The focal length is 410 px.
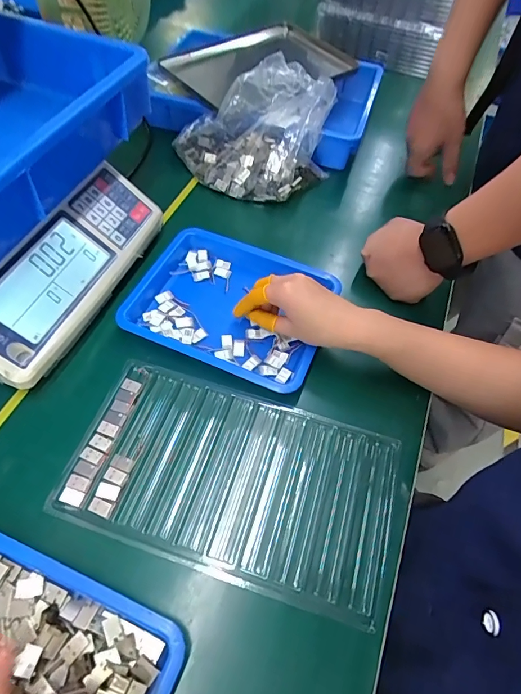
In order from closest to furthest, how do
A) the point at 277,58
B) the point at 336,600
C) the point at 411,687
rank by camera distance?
the point at 411,687, the point at 336,600, the point at 277,58

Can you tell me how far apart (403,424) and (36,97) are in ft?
1.95

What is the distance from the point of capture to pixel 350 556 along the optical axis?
35.2 centimetres

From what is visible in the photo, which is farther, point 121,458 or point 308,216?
point 308,216

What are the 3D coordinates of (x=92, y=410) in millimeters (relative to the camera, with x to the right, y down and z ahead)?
(-171, 64, 417)

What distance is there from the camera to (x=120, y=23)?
2.280ft

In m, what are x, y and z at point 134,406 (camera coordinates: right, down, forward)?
(-0.127, 0.060, 0.414)

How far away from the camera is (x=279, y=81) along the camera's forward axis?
57.3cm

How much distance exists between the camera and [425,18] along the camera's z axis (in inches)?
30.58

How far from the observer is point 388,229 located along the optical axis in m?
0.49

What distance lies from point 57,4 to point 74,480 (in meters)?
0.73

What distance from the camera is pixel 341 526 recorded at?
1.196ft

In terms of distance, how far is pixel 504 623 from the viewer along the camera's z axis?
201 millimetres

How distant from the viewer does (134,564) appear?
34.6cm

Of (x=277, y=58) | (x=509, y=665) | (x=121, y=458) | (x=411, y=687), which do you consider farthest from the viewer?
(x=277, y=58)

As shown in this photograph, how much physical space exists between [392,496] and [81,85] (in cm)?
58.0

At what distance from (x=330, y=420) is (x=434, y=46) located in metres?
0.81

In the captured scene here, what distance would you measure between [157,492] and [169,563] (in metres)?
0.06

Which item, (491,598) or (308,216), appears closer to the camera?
(491,598)

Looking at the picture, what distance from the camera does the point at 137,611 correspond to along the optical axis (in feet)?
1.00

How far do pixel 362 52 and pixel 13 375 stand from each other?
0.90 metres

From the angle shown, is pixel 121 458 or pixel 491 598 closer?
pixel 491 598

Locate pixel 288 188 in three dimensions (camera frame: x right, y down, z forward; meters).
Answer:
(0.040, -0.226, 0.585)
